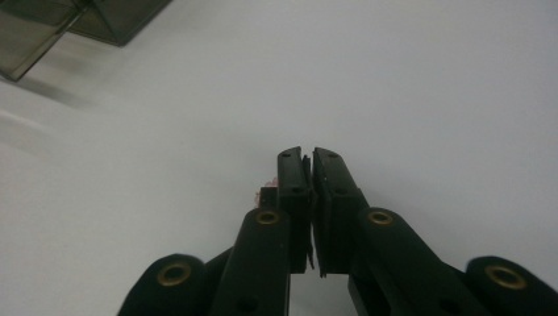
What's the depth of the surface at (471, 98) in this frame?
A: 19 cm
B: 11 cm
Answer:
A
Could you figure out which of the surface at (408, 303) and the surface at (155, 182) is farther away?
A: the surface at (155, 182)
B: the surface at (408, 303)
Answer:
A
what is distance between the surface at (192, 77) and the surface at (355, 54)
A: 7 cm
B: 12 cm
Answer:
B
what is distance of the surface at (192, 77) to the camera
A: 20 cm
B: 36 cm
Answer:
A
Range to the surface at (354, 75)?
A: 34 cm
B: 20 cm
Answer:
B
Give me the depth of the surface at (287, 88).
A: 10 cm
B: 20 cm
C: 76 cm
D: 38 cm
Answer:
B
